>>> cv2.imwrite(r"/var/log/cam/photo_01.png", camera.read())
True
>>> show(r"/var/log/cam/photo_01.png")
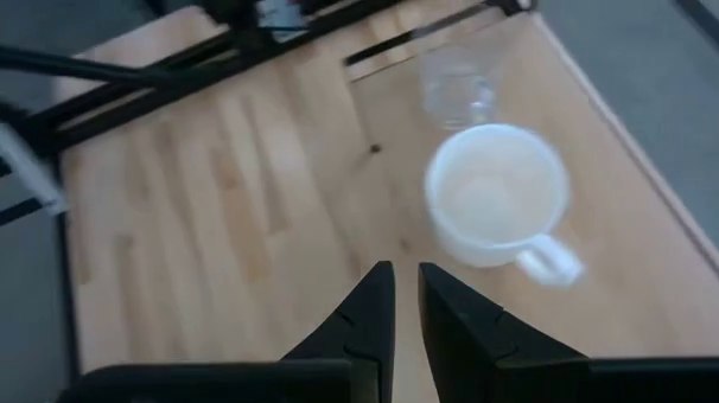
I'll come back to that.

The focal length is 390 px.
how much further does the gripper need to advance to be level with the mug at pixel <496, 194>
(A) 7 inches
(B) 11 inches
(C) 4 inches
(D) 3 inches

(A) 7 inches

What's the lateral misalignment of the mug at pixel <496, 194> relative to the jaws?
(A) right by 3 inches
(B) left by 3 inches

(A) right by 3 inches

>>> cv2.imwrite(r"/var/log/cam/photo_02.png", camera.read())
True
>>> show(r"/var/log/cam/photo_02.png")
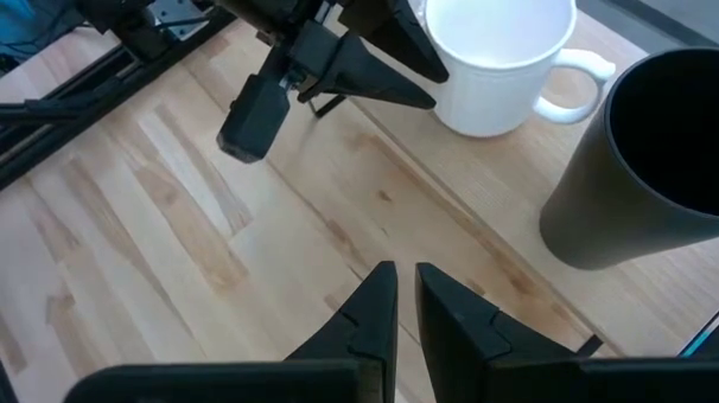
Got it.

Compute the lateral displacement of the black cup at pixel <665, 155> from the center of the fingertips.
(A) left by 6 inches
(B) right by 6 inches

(B) right by 6 inches

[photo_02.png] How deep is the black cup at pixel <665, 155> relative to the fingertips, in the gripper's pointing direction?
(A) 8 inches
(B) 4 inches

(B) 4 inches

